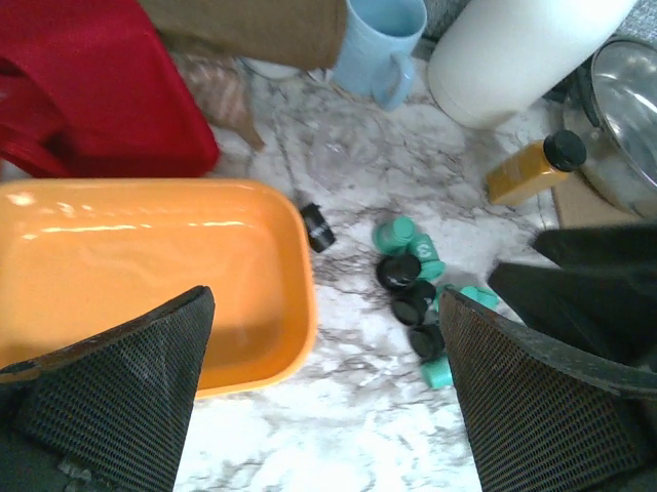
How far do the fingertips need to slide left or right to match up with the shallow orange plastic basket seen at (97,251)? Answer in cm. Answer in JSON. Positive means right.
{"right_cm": -18.8}
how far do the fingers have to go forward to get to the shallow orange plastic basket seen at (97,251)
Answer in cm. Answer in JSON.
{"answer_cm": 13.0}
